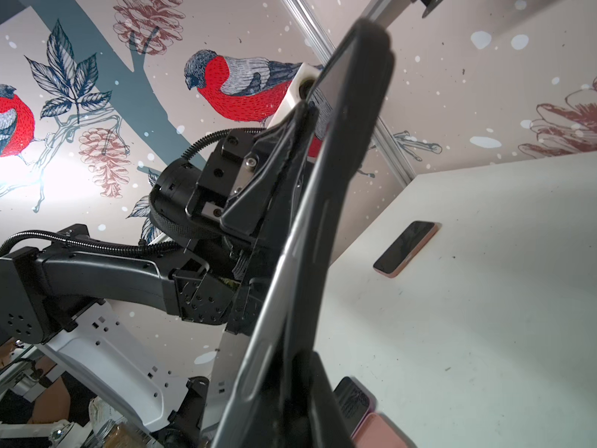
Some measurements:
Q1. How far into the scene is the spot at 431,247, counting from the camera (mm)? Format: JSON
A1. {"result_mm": 505}

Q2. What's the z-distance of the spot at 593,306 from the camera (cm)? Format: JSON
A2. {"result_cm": 27.0}

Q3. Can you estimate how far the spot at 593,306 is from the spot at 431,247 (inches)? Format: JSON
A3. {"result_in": 9.6}

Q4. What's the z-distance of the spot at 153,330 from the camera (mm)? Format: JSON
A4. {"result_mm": 695}

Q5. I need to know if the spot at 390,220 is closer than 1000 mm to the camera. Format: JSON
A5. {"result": true}

